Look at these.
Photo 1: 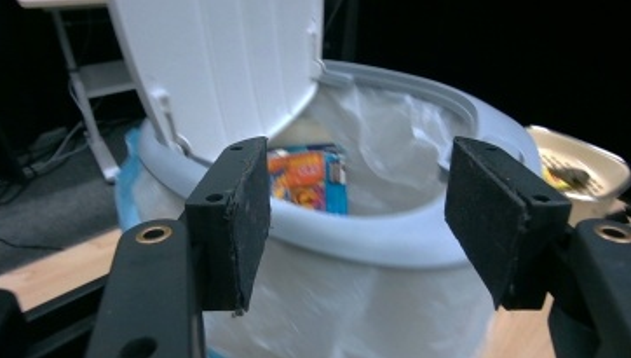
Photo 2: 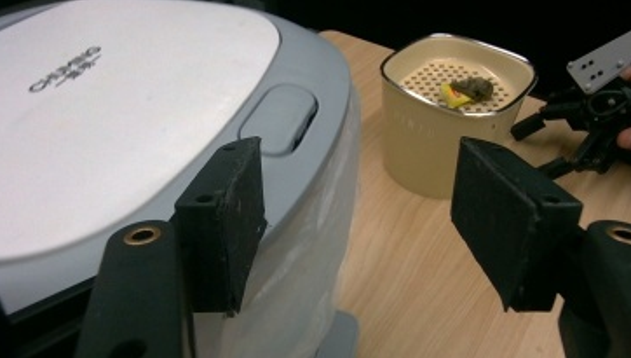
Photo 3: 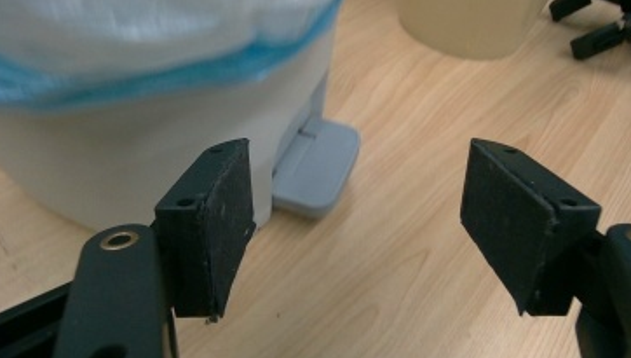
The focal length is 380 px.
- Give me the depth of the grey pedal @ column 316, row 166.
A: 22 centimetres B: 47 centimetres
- A
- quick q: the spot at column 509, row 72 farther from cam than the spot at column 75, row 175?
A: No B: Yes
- B
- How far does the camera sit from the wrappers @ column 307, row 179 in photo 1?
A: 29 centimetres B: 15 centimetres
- A
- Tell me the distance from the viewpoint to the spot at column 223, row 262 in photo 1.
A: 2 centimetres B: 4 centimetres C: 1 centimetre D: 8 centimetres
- D
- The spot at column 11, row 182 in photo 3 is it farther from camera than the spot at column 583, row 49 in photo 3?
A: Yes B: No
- B
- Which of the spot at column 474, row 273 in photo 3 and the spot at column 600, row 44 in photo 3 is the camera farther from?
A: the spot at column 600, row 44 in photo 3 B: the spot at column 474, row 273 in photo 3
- A
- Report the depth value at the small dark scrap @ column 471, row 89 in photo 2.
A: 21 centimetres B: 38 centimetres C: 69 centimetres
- B
